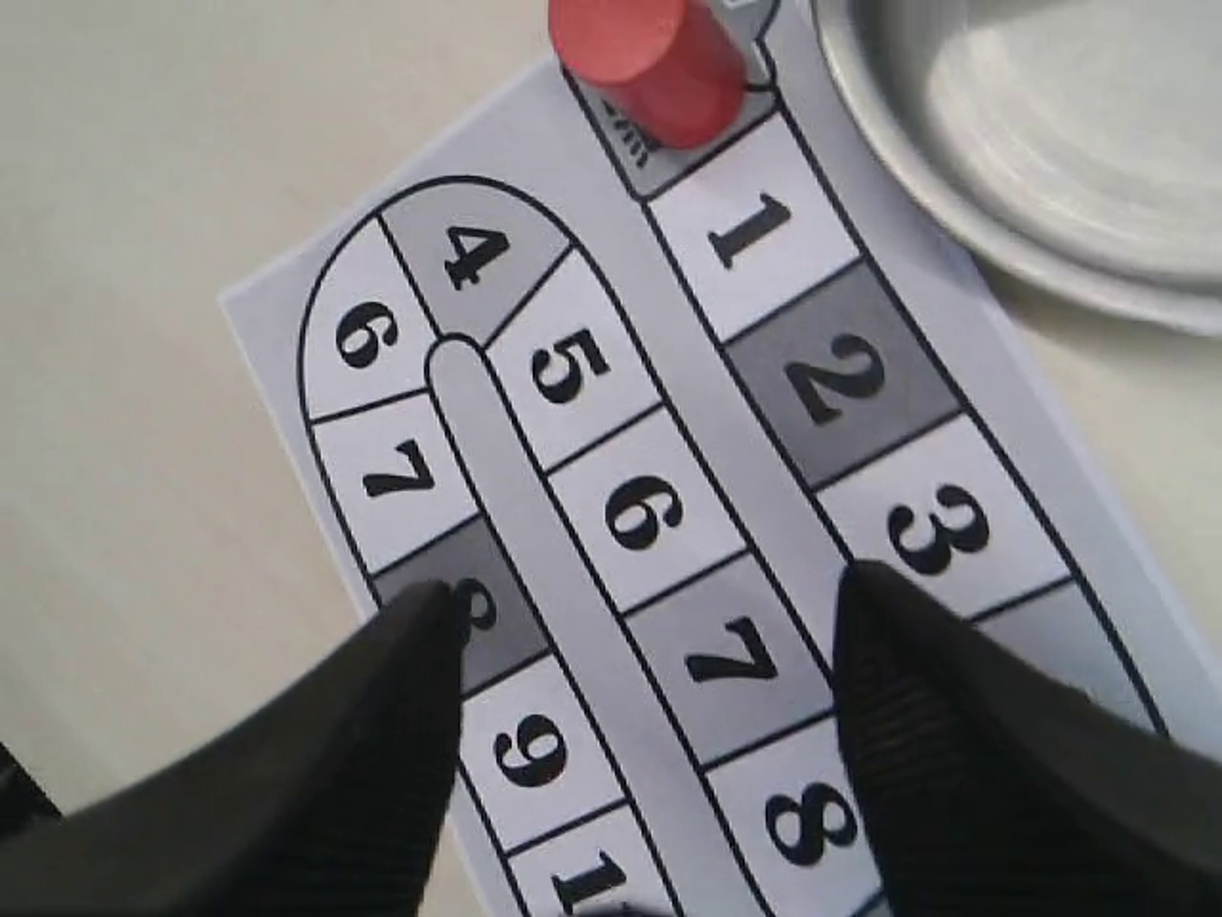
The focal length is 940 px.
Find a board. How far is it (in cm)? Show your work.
Position in the image: (613, 383)
Edges: (467, 603), (1014, 345)
Size in pixels = √((1014 − 467)² + (603 − 345)²) = 605 px
True size ≈ 17.0 cm
Distance from the camera = focal length × true size ÷ size in pixels = 940 × 17.0 ÷ 605 = 26.4 cm
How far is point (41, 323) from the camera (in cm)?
35.7
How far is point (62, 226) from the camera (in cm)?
35.4
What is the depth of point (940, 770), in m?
0.085
